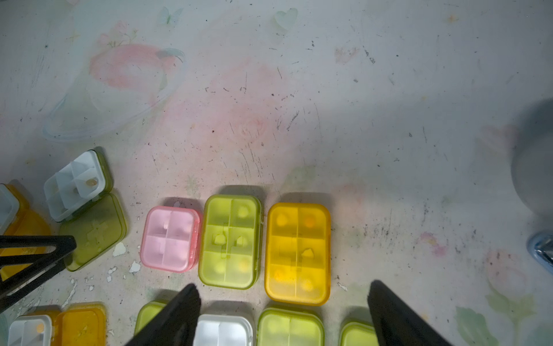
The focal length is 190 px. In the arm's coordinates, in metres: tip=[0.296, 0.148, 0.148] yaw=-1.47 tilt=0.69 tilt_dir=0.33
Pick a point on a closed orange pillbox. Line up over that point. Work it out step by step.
Closed orange pillbox: pixel (298, 253)
Where the gripper would land: (300, 253)
Gap right in the picture: about -0.002 m
Gap up in the picture: about 0.000 m
Picture right, in the arm's axes = (cos(yaw), sin(yaw)) = (cos(-1.47), sin(-1.47)) = (0.101, -0.995)
Picture up, in the arm's axes = (-sin(yaw), cos(yaw)) = (0.995, 0.101)
Move = gap right * picture right + gap up * picture up = -0.002 * (0.101, -0.995) + 0.000 * (0.995, 0.101) = (0.000, 0.002) m
Target = tip + move = (0.296, 0.148) + (0.000, 0.002) = (0.296, 0.150) m
Distance to move = sqrt(0.000^2 + 0.002^2) = 0.002 m
Lined up to begin with (within 0.02 m)? 0.002 < 0.02, so yes
